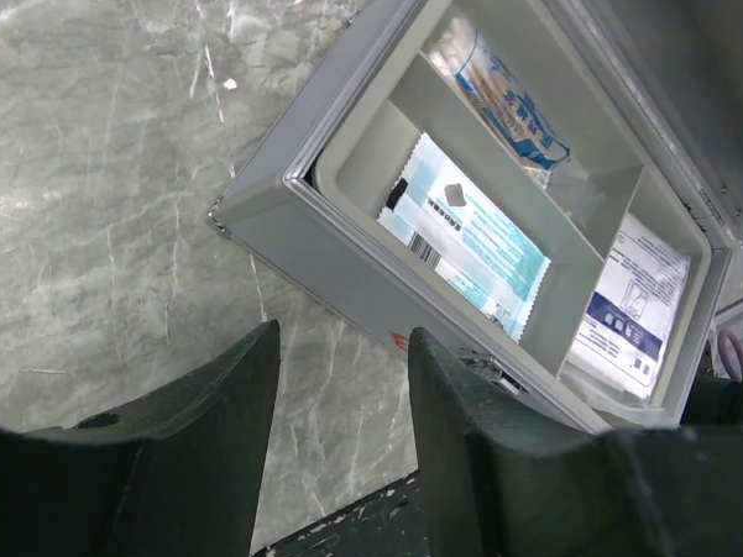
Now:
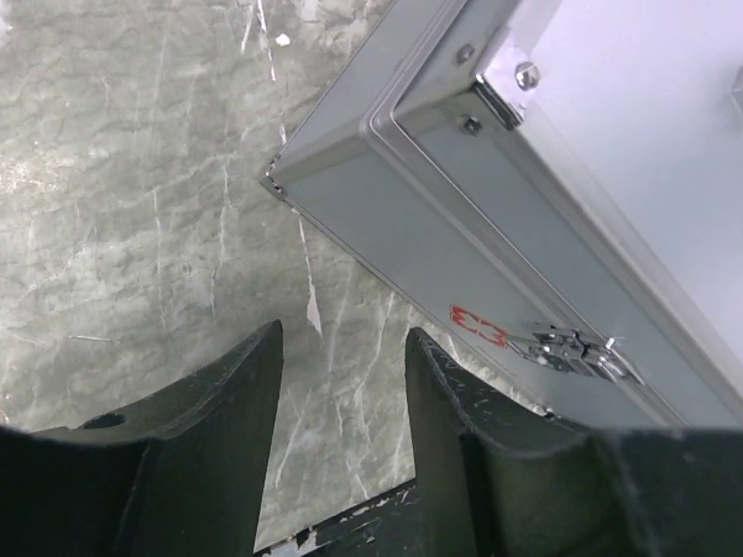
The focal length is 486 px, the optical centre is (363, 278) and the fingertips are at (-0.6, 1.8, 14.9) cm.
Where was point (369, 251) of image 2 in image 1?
[314, 284]
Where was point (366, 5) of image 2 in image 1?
[310, 49]
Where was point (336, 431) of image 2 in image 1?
[292, 451]
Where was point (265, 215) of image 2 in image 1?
[216, 248]
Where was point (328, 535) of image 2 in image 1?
[286, 553]
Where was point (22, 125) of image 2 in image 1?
out of view
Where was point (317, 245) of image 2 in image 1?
[267, 274]
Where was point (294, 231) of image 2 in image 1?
[245, 262]
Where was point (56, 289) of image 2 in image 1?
[11, 326]
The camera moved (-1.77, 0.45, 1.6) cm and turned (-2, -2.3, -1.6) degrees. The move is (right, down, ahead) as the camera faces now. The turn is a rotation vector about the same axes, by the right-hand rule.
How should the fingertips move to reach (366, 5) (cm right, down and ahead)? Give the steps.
Same point in image 1: (310, 49)
Lens distortion: small
With the camera's turn undone = (310, 49) rotated by (2, 2.3, 1.6) degrees = (336, 28)
Disparity in x = 336 - 366 = -30 px
Pixels from centre = 336 - 363 = -27 px
Depth = (focal length × move right - pixels from centre × move ahead) / disparity = (486 × (-1.77) - (-27) × 1.6) / (-30) = (-860.22 - (-43.2)) / (-30) = -817.02 / (-30) = 27.2 cm
Right of the camera ≈ 0.2 cm
Down from the camera ≈ -15.5 cm
Offset = (right, down, depth) - fingertips = (0.2, -15.5, 27.2) - (-0.6, 1.8, 14.9) = (0.8, -17.3, 12.3) cm
Between the fingers? no
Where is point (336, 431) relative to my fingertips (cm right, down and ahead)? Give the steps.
Same point in image 1: (292, 451)
Lens distortion: small
With the camera's turn undone = (292, 451) rotated by (2, 2.3, 1.6) degrees = (308, 430)
Disparity in x = 308 - 336 = -28 px
Pixels from centre = 308 - 363 = -55 px
Depth = (focal length × move right - pixels from centre × move ahead) / disparity = (486 × (-1.77) - (-55) × 1.6) / (-28) = (-860.22 - (-88)) / (-28) = -772.22 / (-28) = 27.6 cm
Right of the camera = (x - centre x) × depth / focal length = (336 - 363) × 27.6 / 486 = -1.5 cm
Down from the camera = (y - centre y) × depth / focal length = (431 - 278) × 27.6 / 486 = 8.7 cm
Offset = (right, down, depth) - fingertips = (-1.5, 8.7, 27.6) - (-0.6, 1.8, 14.9) = (-0.9, 6.9, 12.7) cm
Between the fingers? no
